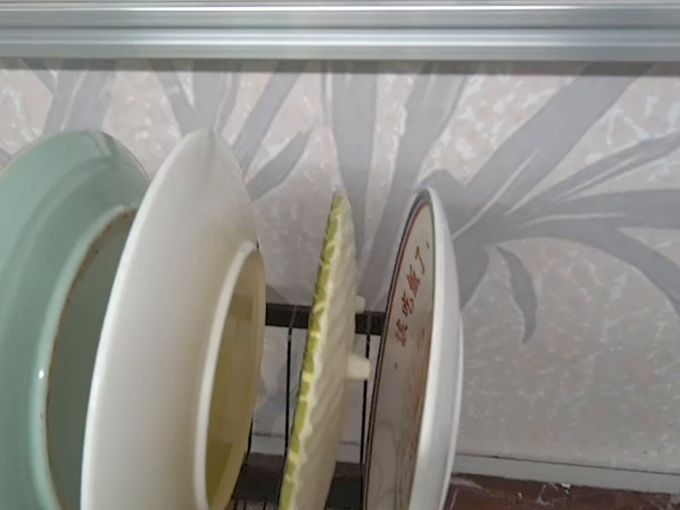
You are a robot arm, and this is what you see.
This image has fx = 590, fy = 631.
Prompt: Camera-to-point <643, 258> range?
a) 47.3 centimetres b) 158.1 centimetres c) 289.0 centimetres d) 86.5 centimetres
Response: a

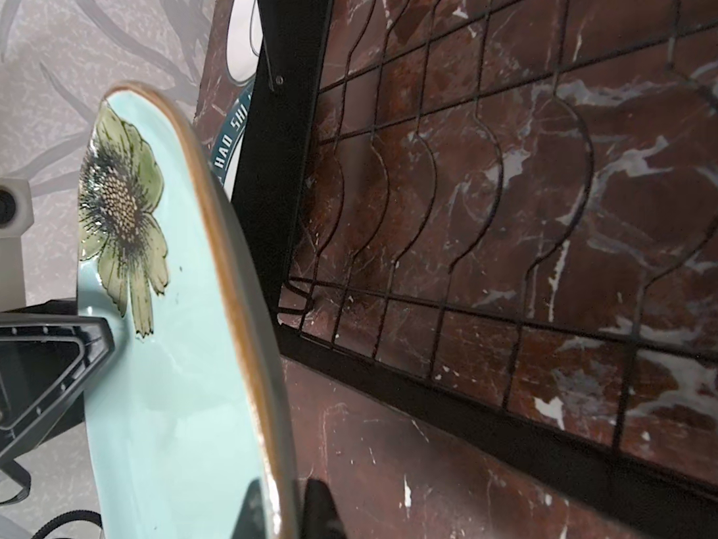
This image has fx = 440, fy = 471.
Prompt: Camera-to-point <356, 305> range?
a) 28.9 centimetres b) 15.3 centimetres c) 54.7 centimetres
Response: a

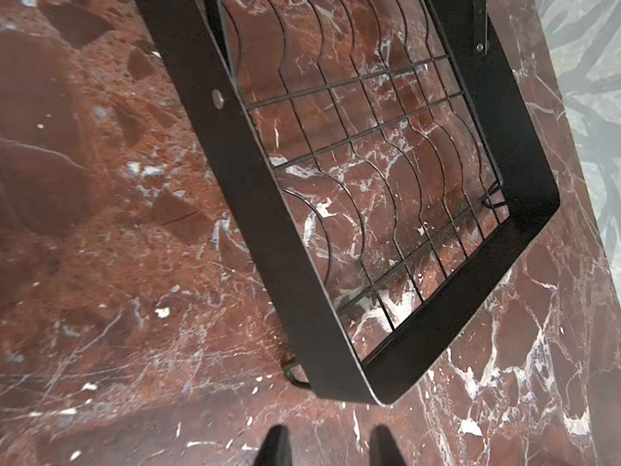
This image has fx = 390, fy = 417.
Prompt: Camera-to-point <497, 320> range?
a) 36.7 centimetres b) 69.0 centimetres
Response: a

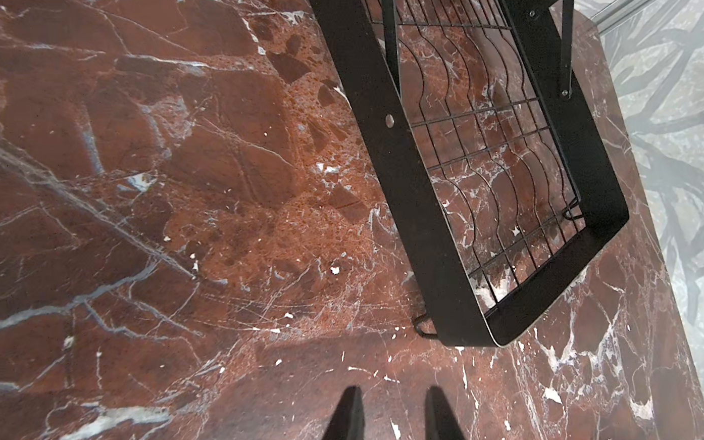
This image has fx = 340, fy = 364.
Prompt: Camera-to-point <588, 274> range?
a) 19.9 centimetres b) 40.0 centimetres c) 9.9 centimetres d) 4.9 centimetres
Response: b

